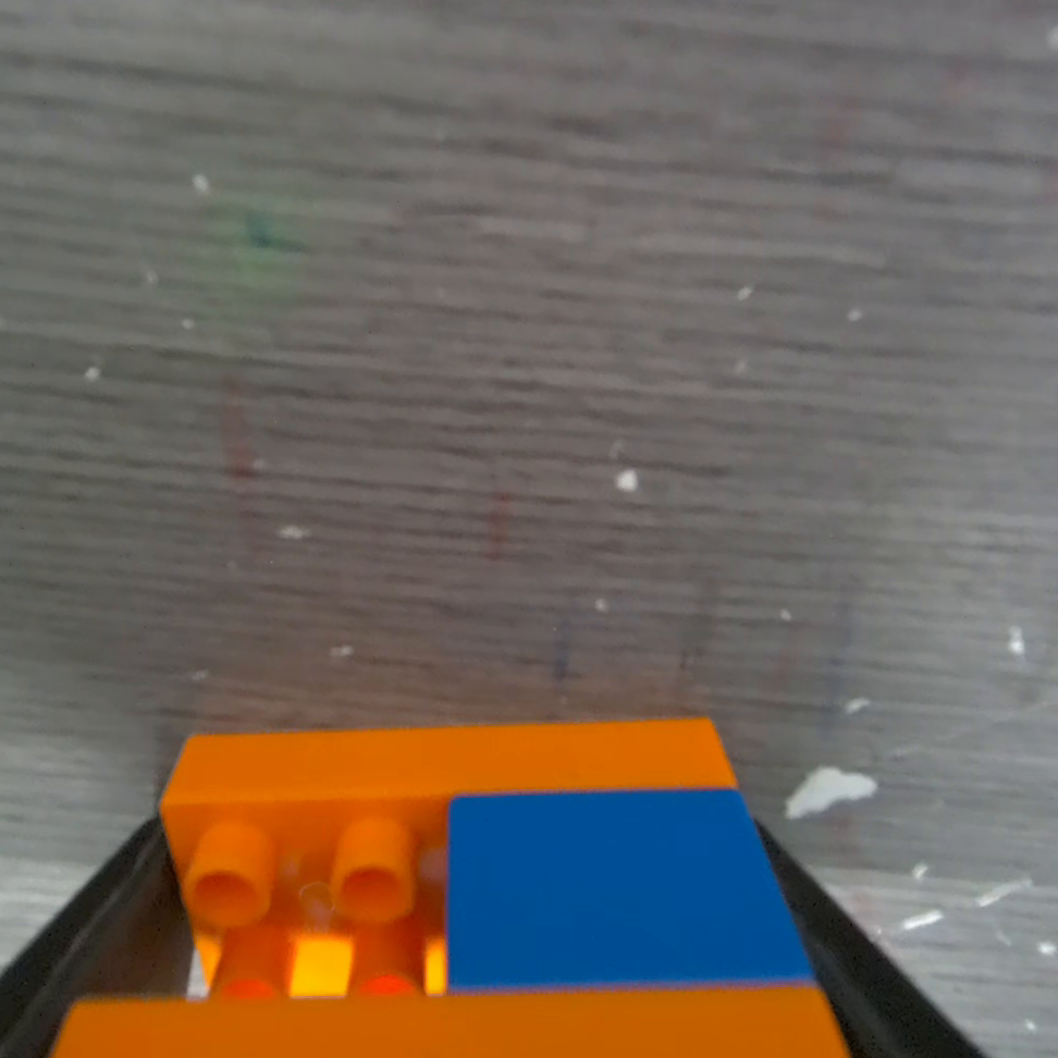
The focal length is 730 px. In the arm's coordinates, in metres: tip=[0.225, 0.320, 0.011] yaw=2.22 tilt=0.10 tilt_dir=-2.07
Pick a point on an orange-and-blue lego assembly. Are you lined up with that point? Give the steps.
Orange-and-blue lego assembly: at (439, 760)
Where the gripper would land: (477, 851)
Gap right in the picture: about -0.004 m
Gap up in the picture: about 0.019 m
Picture right, in the arm's axes = (cos(yaw), sin(yaw)) = (cos(2.22), sin(2.22)) = (-0.605, 0.797)
Picture up, in the arm's axes = (-sin(yaw), cos(yaw)) = (-0.797, -0.605)
Move = gap right * picture right + gap up * picture up = -0.004 * (-0.605, 0.797) + 0.019 * (-0.797, -0.605) = (-0.013, -0.015) m
New position = tip + move = (0.225, 0.320) + (-0.013, -0.015) = (0.212, 0.305) m
Length of the move = sqrt((-0.013)^2 + (-0.015)^2) = 0.01985 m
Lined up (within 0.02 m)? 0.01985 < 0.02, so yes
